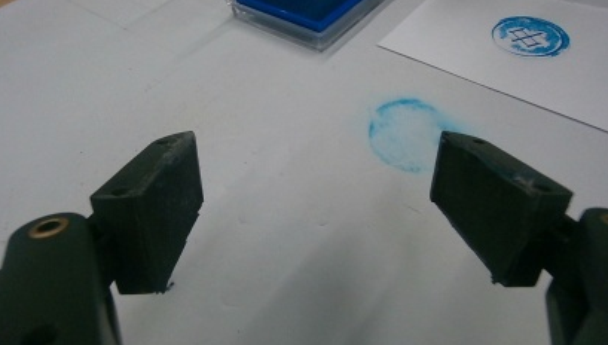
Which is at less depth: pixel (323, 89) or pixel (323, 265)? Pixel (323, 265)
camera to pixel (60, 88) distance pls
A rough figure will do. Don't use digits. Twenty-two centimetres
From this vantage point, how far off is pixel (79, 125)? A rough figure will do. Don't use digits. Twenty centimetres
How far does pixel (323, 265) sit from pixel (79, 125)? A rough figure will do. Don't use digits. Seventeen centimetres
i need the depth for pixel (342, 66)
A rough figure will do. Don't use digits. Twenty centimetres
Find the distance between pixel (397, 45) and the camera. A rough figure will do. Don't use digits. Twenty-one centimetres
In this photo, does pixel (237, 112) lie less than 8.6 centimetres from the point the shot was taken from? Yes or no? No
